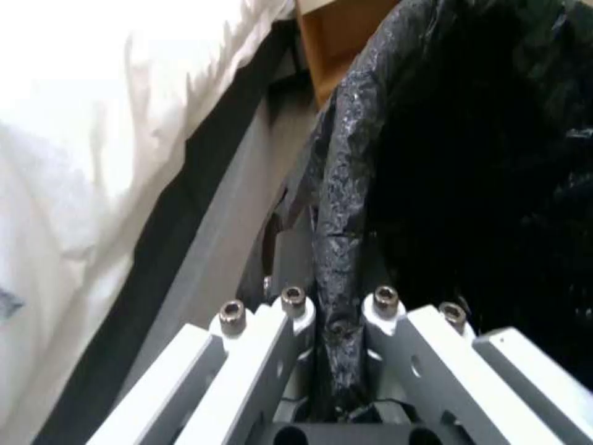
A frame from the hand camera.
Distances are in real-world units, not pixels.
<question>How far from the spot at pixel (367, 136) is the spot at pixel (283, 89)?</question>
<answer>approx. 143.9 cm</answer>
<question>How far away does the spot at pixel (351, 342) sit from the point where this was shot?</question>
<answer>approx. 9.4 cm</answer>
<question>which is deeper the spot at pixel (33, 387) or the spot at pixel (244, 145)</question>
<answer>the spot at pixel (244, 145)</answer>
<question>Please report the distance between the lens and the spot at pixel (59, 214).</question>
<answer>approx. 27.6 cm</answer>
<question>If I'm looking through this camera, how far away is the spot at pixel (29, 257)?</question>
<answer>approx. 24.8 cm</answer>
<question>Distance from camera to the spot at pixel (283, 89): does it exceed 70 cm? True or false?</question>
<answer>true</answer>
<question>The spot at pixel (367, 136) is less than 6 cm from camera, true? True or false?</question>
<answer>false</answer>
